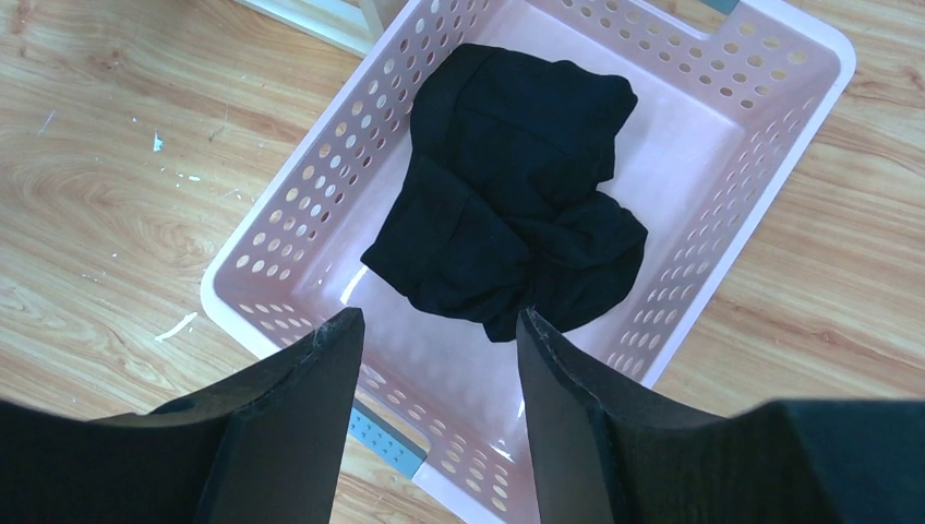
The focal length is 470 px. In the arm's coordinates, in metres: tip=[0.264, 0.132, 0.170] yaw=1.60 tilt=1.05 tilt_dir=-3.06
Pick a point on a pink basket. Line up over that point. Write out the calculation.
Pink basket: pixel (740, 86)
Spot straight below the gripper: (469, 334)
Error right in the image ≈ 0.166 m
Error up in the image ≈ 0.147 m
Image right, in the arm's axes = (cos(yaw), sin(yaw)) = (cos(1.60), sin(1.60)) = (-0.029, 1.000)
Image up, in the arm's axes = (-sin(yaw), cos(yaw)) = (-1.000, -0.029)
Move = error right × image right + error up × image up = 0.166 × (-0.029, 1.000) + 0.147 × (-1.000, -0.029) = (-0.152, 0.162) m
Goal = tip + move = (0.264, 0.132) + (-0.152, 0.162) = (0.112, 0.294) m
Distance to move = √((-0.152)² + 0.162²) = 0.222 m
Lined up before moving (within 0.02 m)? 0.222 ≥ 0.02, so no
